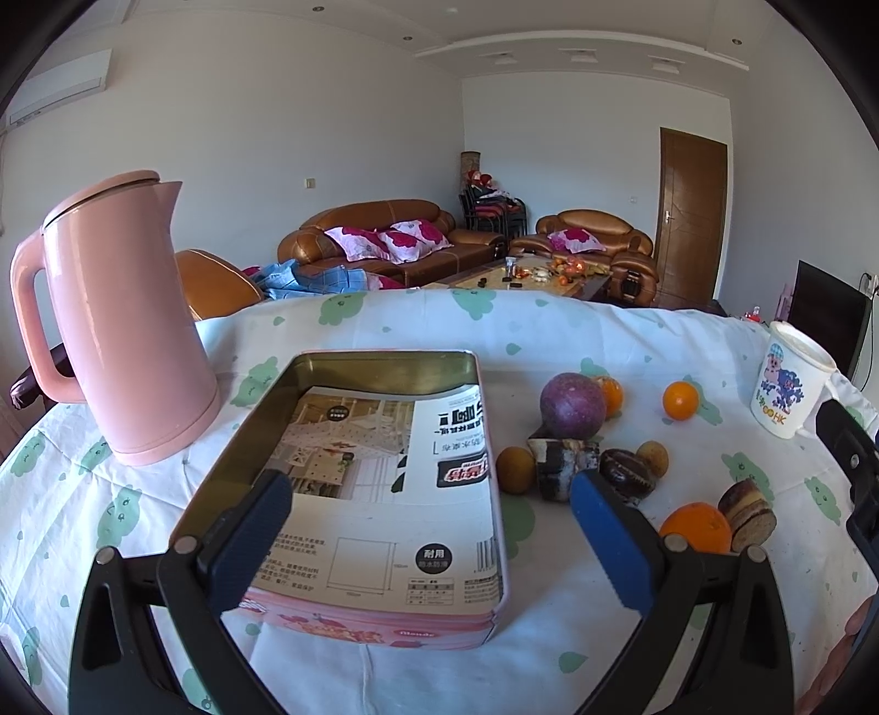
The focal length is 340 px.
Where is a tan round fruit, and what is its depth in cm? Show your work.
Pixel: (517, 470)
Opposite edges: (515, 446), (515, 494)
Apparent span = 494 − 446 = 48 px
True span ≈ 2.9 cm
Depth = focal length × true span / apparent span = 340 × 2.9 / 48 = 20.5 cm
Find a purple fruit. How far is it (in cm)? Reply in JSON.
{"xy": [572, 398], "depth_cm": 21.2}
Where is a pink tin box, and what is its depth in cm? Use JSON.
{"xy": [389, 549], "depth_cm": 16.5}
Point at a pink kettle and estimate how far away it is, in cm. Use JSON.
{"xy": [144, 378], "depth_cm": 19.6}
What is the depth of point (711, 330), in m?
0.290
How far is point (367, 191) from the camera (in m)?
2.877
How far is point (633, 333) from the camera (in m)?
0.303
